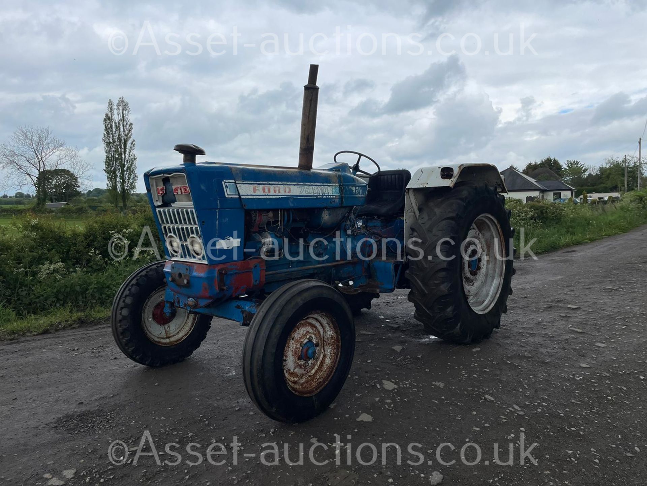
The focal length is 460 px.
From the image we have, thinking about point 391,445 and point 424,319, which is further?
point 424,319

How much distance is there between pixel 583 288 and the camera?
6.31 metres

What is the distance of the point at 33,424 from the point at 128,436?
712 mm

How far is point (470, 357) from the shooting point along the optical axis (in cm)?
383

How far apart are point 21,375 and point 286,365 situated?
8.18 feet

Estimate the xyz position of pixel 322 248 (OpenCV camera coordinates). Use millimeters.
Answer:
(-4, 44, 3865)

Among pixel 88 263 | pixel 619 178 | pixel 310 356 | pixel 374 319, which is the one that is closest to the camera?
pixel 310 356

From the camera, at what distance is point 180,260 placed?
3275 millimetres

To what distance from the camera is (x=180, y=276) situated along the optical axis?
10.4 feet

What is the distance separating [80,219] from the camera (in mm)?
8125

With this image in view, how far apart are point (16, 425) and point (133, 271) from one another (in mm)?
4072

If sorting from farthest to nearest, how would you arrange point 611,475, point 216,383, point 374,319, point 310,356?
point 374,319 > point 216,383 > point 310,356 > point 611,475

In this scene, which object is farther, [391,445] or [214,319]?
[214,319]

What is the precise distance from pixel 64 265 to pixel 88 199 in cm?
2568

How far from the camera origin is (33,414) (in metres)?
3.10

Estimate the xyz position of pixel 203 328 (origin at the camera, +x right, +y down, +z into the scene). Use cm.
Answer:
(-105, 75, 405)

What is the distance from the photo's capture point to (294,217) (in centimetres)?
367

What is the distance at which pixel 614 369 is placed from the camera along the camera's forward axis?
11.6 feet

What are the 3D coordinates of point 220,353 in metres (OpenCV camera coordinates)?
(-0.93, 1.00, 4.18)

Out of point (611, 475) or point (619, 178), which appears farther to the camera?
point (619, 178)

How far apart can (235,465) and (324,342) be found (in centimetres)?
93

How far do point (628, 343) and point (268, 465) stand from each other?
11.2 ft

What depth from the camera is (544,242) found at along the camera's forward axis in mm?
10859
